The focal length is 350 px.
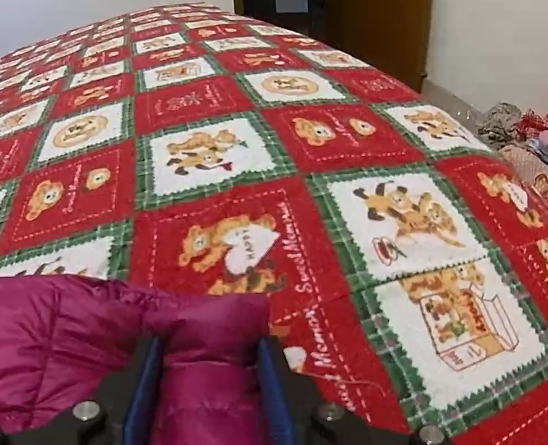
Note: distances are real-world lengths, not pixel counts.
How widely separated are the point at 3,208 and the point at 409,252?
23.9cm

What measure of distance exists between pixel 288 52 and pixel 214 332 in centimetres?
37.0

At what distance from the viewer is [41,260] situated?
0.474ft

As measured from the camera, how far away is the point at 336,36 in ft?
7.291

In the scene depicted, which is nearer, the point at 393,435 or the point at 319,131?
the point at 393,435

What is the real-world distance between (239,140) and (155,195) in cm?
7.0

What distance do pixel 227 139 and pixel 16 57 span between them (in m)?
0.825

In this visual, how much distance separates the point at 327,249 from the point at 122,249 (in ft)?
0.307

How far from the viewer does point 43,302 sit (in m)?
0.105

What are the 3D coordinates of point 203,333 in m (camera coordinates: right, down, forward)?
(-0.022, 0.036, 0.107)

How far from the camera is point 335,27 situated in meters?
2.186

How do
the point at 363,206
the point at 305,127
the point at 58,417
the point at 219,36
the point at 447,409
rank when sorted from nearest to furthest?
1. the point at 58,417
2. the point at 447,409
3. the point at 363,206
4. the point at 305,127
5. the point at 219,36

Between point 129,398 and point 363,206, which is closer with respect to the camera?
point 129,398

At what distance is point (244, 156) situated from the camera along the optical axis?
208 millimetres

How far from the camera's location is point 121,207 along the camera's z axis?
0.570ft

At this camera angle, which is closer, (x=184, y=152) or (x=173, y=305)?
(x=173, y=305)

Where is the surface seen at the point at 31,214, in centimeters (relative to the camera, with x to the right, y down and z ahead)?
(-14.3, -0.8, 17.2)

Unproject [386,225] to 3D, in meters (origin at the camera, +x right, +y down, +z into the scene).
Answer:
(0.056, 0.000, 0.166)

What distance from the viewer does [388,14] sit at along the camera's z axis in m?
1.715

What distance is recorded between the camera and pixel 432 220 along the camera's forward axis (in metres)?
0.170

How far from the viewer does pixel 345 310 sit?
0.130m

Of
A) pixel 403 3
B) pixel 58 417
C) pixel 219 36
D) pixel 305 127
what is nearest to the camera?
pixel 58 417

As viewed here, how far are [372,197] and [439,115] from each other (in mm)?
153
